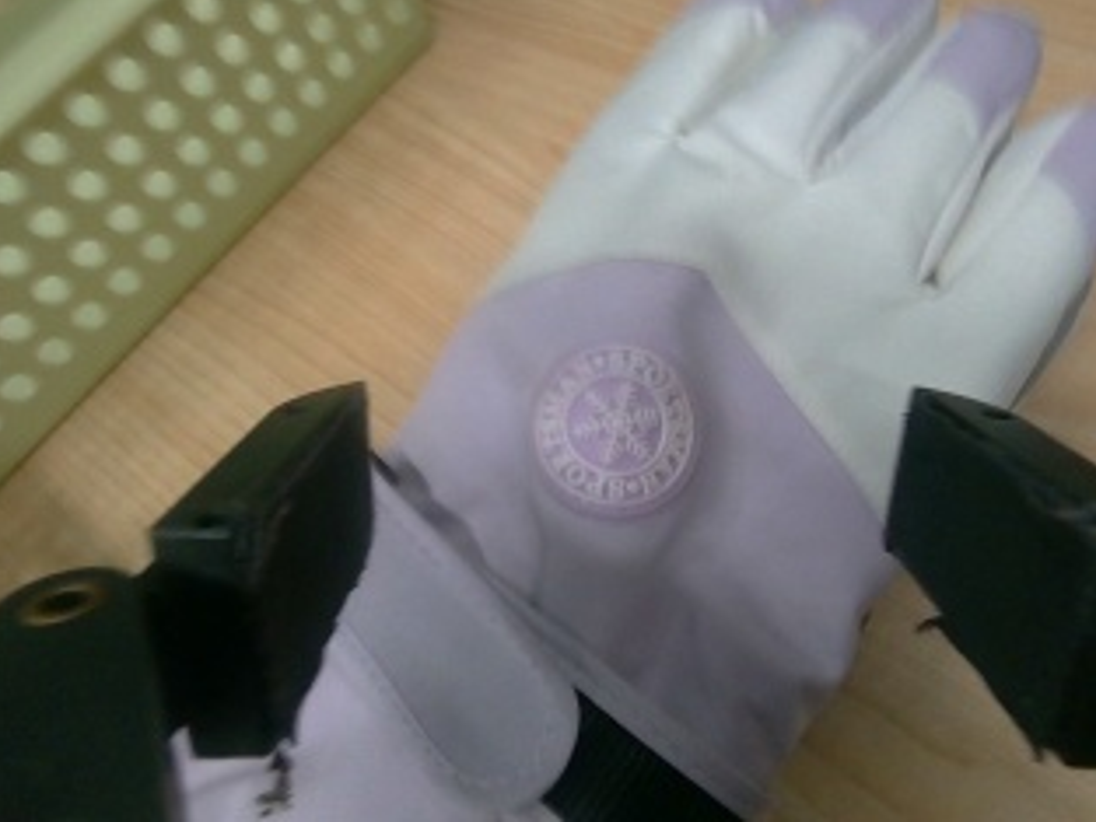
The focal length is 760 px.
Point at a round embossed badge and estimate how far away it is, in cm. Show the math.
Location: (614, 417)
Edge pixels: (614, 348), (614, 515)
Span in the image = 515 - 348 = 167 px
True span ≈ 2.8 cm
Depth = focal length × true span / span in the image = 760 × 2.8 / 167 = 12.7 cm
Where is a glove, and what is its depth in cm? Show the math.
Location: (807, 250)
Edge pixels: (481, 300), (889, 560)
Span in the image = √((889 - 481)² + (560 - 300)²) = 484 px
True span ≈ 8.8 cm
Depth = focal length × true span / span in the image = 760 × 8.8 / 484 = 13.8 cm
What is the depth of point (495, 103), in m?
0.274
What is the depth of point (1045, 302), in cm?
13.2
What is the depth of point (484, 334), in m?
0.149
